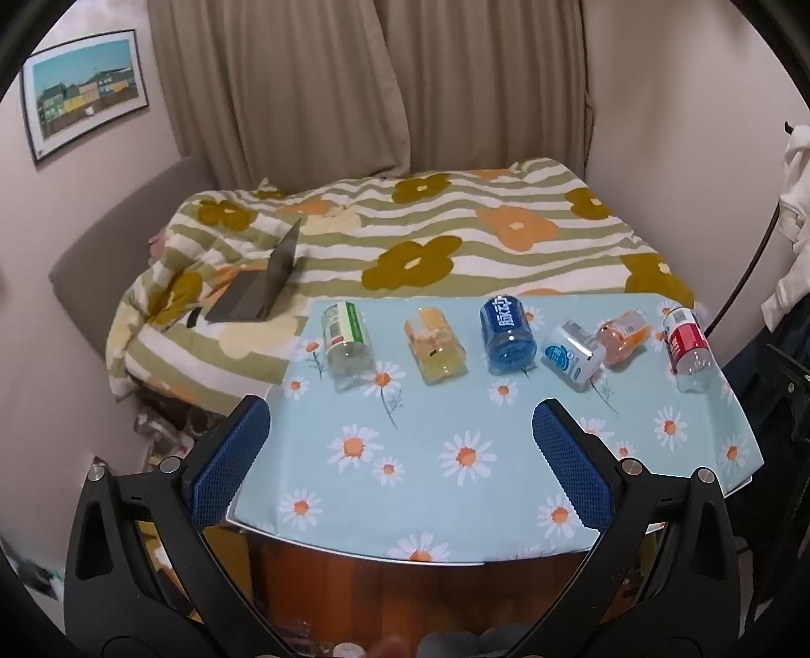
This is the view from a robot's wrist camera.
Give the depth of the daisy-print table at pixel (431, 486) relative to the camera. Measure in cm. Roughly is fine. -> Roughly 30 centimeters.
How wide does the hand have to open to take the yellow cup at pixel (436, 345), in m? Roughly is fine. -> Roughly 0.06 meters.
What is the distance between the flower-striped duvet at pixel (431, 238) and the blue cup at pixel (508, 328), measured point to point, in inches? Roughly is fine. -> Roughly 25 inches.
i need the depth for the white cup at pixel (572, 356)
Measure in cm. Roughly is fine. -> Roughly 34 centimeters.
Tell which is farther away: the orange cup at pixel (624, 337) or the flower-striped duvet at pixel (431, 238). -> The flower-striped duvet.
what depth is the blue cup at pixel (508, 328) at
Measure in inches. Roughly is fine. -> Roughly 15 inches.
